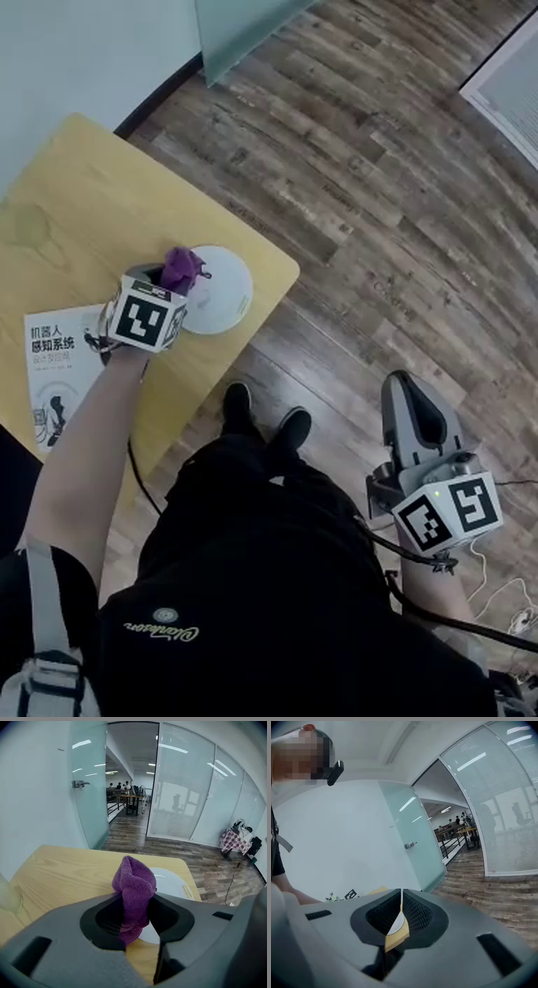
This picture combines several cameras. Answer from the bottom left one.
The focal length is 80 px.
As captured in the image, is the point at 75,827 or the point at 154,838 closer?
the point at 75,827

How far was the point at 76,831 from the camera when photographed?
2.530 feet

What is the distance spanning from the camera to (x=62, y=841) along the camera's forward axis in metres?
0.60

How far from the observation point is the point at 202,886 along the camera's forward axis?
89.9 cm

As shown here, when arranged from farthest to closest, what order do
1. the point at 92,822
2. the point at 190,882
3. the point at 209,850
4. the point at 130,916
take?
1. the point at 209,850
2. the point at 92,822
3. the point at 190,882
4. the point at 130,916

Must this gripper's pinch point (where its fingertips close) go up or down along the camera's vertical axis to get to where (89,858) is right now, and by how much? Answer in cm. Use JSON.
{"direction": "up", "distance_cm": 3.8}

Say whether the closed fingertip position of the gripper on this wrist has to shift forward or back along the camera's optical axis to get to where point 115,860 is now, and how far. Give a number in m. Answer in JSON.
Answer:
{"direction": "forward", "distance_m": 0.114}

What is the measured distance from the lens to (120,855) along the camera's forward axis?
0.791 ft

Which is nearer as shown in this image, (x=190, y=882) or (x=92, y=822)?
(x=190, y=882)

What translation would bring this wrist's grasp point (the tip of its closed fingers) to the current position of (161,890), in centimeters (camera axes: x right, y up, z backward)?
(5.3, -3.1, -5.6)

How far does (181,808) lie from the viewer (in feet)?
4.26

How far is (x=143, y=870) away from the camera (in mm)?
99

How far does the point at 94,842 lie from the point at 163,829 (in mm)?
1411

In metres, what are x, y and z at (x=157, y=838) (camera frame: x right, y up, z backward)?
(0.540, 0.352, -1.733)

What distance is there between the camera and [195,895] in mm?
149

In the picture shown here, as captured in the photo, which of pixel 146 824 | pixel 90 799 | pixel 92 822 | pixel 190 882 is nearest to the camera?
pixel 190 882

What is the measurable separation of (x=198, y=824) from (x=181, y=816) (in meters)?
0.51

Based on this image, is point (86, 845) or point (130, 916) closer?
point (130, 916)

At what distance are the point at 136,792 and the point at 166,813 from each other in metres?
1.82

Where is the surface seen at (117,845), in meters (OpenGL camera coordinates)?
(-0.294, 0.184, -1.484)

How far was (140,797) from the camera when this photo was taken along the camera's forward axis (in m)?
2.38

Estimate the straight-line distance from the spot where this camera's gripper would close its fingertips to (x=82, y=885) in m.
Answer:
0.14

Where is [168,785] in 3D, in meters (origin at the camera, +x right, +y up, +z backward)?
(0.614, 1.223, -1.048)

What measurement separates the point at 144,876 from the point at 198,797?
1972mm

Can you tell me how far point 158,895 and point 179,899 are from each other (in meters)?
0.03

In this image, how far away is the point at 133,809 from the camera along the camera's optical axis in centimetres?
323.7

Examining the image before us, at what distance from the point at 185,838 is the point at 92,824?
200.4 cm
